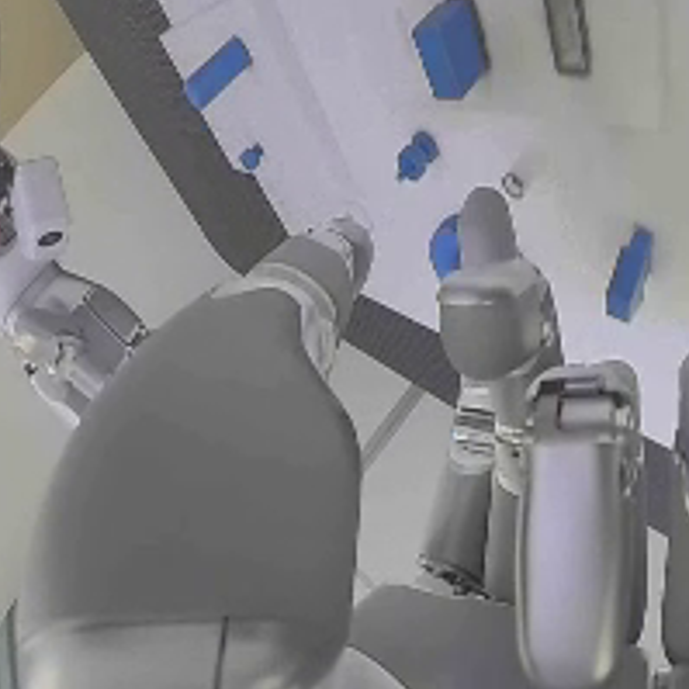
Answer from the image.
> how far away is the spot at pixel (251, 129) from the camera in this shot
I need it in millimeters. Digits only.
285
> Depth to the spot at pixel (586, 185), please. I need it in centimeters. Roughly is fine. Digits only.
14
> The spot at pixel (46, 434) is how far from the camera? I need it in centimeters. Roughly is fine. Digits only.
134
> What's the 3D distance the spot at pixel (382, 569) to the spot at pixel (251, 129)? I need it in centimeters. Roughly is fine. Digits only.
89
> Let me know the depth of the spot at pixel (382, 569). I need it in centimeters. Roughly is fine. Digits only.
100
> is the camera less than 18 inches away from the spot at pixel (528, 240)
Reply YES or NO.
YES
